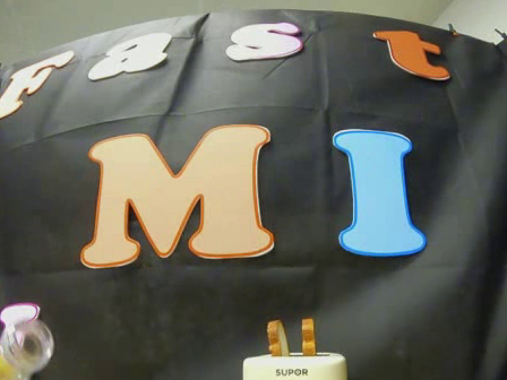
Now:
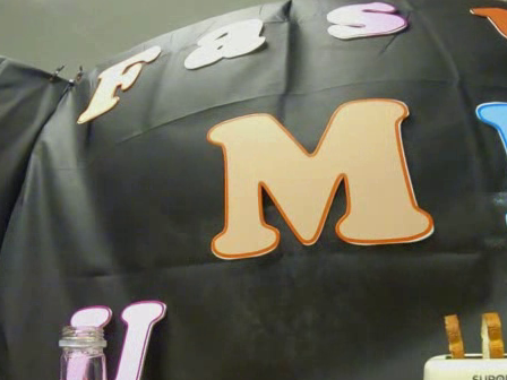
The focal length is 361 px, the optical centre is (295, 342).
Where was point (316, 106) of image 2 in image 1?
[190, 129]
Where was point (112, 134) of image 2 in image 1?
[8, 139]
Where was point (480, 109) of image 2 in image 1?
[338, 135]
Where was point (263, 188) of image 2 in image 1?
[130, 204]
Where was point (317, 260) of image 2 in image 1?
[172, 271]
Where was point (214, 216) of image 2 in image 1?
[86, 227]
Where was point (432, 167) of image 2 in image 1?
[282, 190]
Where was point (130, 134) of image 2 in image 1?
[24, 141]
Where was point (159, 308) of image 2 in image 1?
[32, 310]
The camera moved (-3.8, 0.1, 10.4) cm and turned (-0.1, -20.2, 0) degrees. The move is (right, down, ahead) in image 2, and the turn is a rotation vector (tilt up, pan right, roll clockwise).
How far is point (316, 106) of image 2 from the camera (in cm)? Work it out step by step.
In image 1: (190, 129)
Lens distortion: too large to triangulate
Estimated depth ~ 60.3 cm
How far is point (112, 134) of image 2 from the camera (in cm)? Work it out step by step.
In image 1: (8, 139)
Lens distortion: too large to triangulate
Estimated depth ~ 79.2 cm
